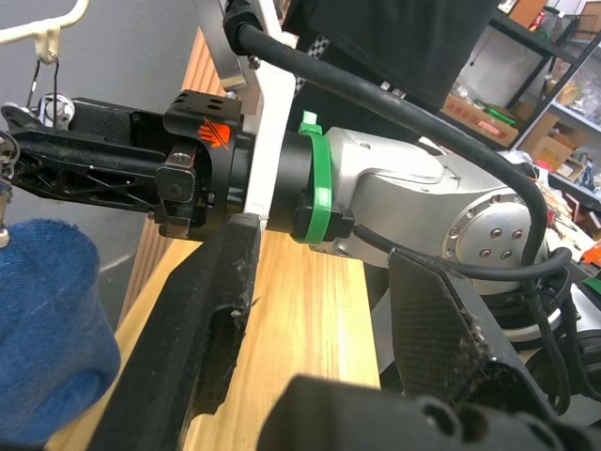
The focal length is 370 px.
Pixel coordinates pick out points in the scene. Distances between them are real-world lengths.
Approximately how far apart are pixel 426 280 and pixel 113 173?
110 millimetres

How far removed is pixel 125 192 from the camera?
0.133 metres

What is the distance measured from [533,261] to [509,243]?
0.042 ft

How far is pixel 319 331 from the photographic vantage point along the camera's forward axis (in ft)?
1.250

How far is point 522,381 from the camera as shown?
2.33 inches

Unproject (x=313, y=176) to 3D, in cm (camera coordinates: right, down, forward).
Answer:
(0.5, -1.9, 14.6)

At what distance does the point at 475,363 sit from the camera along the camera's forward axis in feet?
0.204

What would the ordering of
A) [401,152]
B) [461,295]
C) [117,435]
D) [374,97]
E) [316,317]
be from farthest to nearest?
[316,317], [401,152], [374,97], [461,295], [117,435]

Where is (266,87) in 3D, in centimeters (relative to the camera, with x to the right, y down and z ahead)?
(-1.2, -4.7, 12.7)

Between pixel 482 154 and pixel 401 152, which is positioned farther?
pixel 401 152

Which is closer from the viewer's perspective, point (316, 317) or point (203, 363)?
point (203, 363)

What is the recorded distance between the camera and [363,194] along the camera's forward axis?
0.524ft

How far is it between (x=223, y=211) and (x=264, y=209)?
1.8 centimetres

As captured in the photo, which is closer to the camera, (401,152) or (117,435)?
(117,435)

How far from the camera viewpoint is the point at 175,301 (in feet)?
0.207

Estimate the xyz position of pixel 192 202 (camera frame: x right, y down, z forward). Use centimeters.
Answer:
(-4.0, -0.8, 13.5)

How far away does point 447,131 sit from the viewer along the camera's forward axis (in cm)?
10.6

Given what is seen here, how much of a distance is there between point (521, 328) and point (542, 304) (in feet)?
0.079

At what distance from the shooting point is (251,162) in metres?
0.135

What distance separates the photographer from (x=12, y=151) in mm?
114

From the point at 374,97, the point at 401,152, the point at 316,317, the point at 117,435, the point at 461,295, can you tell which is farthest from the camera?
the point at 316,317

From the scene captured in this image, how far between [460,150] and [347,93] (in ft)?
0.128
